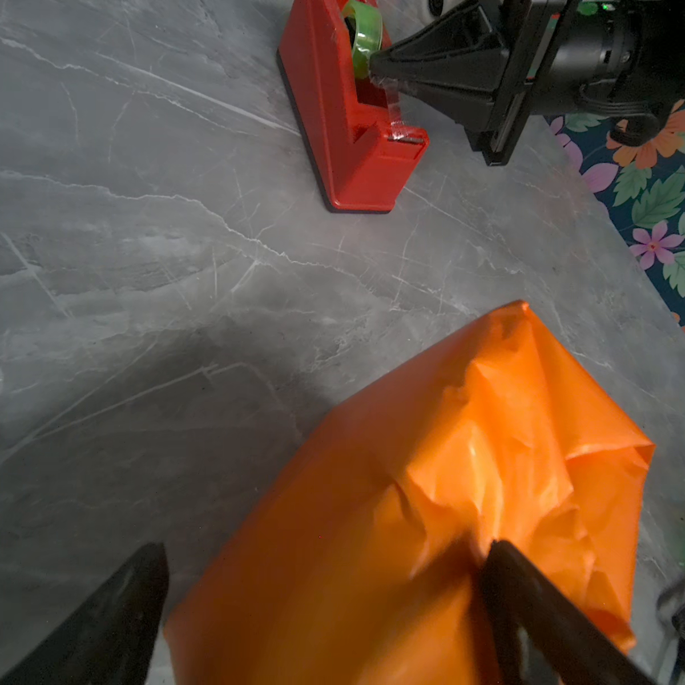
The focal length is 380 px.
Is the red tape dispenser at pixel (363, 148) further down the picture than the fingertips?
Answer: No
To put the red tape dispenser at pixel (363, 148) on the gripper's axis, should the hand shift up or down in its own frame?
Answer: Up
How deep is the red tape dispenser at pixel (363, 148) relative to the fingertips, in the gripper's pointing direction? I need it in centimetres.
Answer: About 21.0 centimetres
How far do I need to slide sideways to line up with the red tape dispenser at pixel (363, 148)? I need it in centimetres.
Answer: 2.0 centimetres to the right
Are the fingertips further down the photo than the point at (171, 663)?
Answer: No
